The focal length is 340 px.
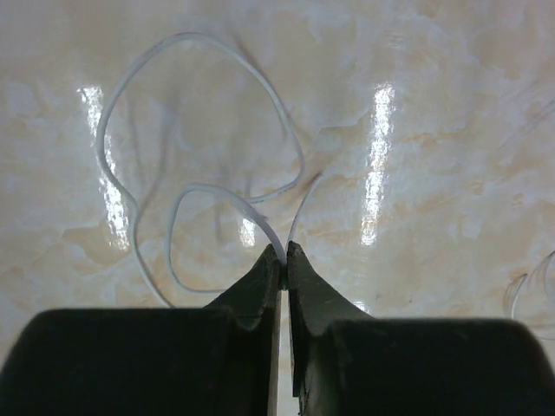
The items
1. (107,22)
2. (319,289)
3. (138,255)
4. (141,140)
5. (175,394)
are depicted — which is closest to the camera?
(175,394)

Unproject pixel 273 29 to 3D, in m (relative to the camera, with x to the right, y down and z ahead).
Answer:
(-0.004, -0.082, 0.154)

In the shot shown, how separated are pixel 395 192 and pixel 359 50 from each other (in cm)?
7.9

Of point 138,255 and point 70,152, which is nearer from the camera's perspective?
point 70,152

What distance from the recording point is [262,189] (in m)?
0.184

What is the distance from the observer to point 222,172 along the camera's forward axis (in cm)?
17.9

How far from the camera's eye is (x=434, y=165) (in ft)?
0.616

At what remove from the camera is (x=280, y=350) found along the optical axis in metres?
0.231

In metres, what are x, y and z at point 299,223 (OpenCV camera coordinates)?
(0.010, 0.008, 0.194)

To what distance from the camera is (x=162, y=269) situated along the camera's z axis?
0.651 feet

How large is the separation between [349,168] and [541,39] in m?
0.113

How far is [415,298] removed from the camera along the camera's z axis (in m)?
0.224

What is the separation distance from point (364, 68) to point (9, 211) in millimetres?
197

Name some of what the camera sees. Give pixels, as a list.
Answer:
- separate thin white cable (212, 186)

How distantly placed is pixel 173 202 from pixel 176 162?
0.022 meters

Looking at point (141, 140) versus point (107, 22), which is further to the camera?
point (141, 140)

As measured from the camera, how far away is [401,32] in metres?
0.160

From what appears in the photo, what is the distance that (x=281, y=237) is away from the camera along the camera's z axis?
0.197 metres
